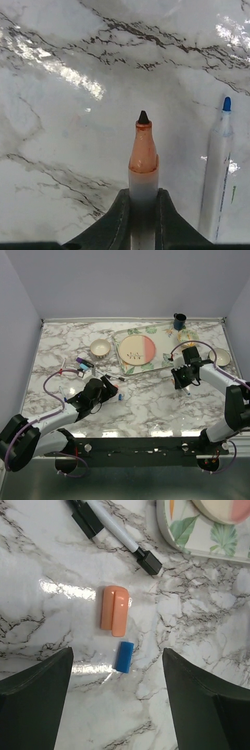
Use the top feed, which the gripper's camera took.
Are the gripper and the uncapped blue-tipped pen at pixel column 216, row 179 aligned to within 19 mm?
No.
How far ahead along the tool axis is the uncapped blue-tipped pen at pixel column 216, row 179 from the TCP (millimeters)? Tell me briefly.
18 mm ahead.
